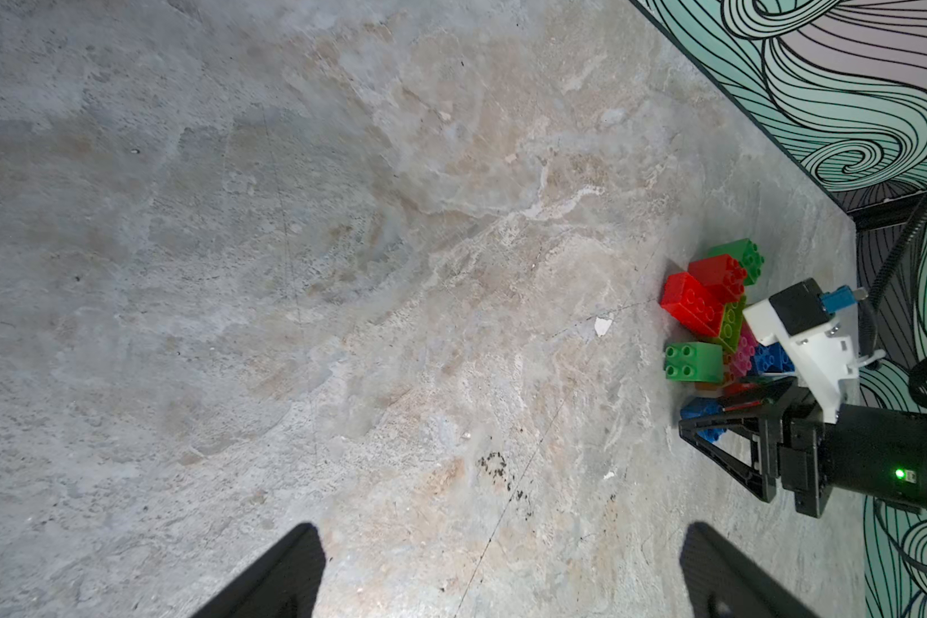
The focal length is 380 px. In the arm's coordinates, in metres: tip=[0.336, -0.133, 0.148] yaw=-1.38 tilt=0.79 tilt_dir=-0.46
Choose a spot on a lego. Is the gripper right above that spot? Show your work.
Lego: pixel (705, 319)
Where the gripper would land: (372, 445)
Error right in the image ≈ 0.298 m
Error up in the image ≈ 0.084 m
Image right, in the arm's axes = (cos(yaw), sin(yaw)) = (cos(-1.38), sin(-1.38)) = (0.190, -0.982)
Image up, in the arm's axes = (-sin(yaw), cos(yaw)) = (0.982, 0.190)
Move = error right × image right + error up × image up = 0.298 × (0.190, -0.982) + 0.084 × (0.982, 0.190) = (0.139, -0.277) m
Goal = tip + move = (0.336, -0.133) + (0.139, -0.277) = (0.475, -0.410) m
Distance to move = √(0.139² + (-0.277)²) = 0.310 m
Lined up (within 0.02 m)? 0.310 ≥ 0.02, so no
